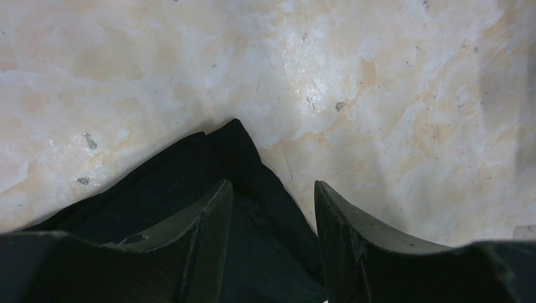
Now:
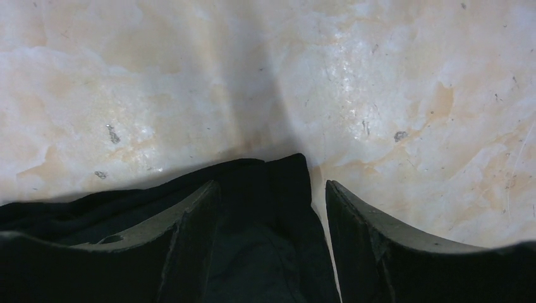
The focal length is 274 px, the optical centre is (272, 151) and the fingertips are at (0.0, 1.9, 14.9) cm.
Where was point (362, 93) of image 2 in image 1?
[302, 74]
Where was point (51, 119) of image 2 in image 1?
[29, 135]
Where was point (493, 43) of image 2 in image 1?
[394, 21]
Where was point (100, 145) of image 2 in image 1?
[79, 153]
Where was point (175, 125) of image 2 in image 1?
[146, 125]
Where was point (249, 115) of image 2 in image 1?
[211, 106]
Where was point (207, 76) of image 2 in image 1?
[168, 77]
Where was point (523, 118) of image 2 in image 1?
[431, 79]
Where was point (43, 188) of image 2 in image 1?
[28, 203]
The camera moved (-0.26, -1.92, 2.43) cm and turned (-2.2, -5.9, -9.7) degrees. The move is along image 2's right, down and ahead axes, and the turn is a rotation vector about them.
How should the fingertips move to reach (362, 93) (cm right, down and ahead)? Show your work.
Same point in image 1: (302, 74)
Lens distortion: small
Without the rotation = (302, 74) rotated by (2.2, 5.9, 9.7) degrees = (345, 70)
Shift in y = 70 - 93 = -23 px
Pixels from centre = 70 - 151 = -81 px
Depth = (focal length × move down - pixels from centre × move ahead) / shift = (274 × (-1.92) - (-81) × 2.43) / (-23) = (-526.08 - (-196.83)) / (-23) = -329.25 / (-23) = 14.3 cm
Right of the camera = (x - centre x) × depth / focal length = (362 - 272) × 14.3 / 274 = 4.7 cm
Down from the camera = (y - centre y) × depth / focal length = (93 - 151) × 14.3 / 274 = -3.0 cm
Offset = (right, down, depth) - fingertips = (4.7, -3.0, 14.3) - (0.0, 1.9, 14.9) = (4.7, -4.9, -0.6) cm
Would closing now pinch that exact spot? no
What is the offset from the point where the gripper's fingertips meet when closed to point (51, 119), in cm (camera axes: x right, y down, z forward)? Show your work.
Same point in image 1: (29, 135)
Lens distortion: small
Without the rotation = (29, 135) rotated by (2.2, 5.9, 9.7) degrees = (80, 91)
Shift in x = 80 - 51 = 29 px
Pixels from centre = 80 - 272 = -192 px
Depth = (focal length × move right - pixels from centre × move ahead) / shift = (274 × (-0.26) - (-192) × 2.43) / 29 = (-71.24 - (-466.56)) / 29 = 395.32 / 29 = 13.6 cm
Right of the camera = (x - centre x) × depth / focal length = (51 - 272) × 13.6 / 274 = -11.0 cm
Down from the camera = (y - centre y) × depth / focal length = (119 - 151) × 13.6 / 274 = -1.6 cm
Offset = (right, down, depth) - fingertips = (-11.0, -1.6, 13.6) - (0.0, 1.9, 14.9) = (-11.0, -3.5, -1.3) cm
Would closing now pinch that exact spot? no
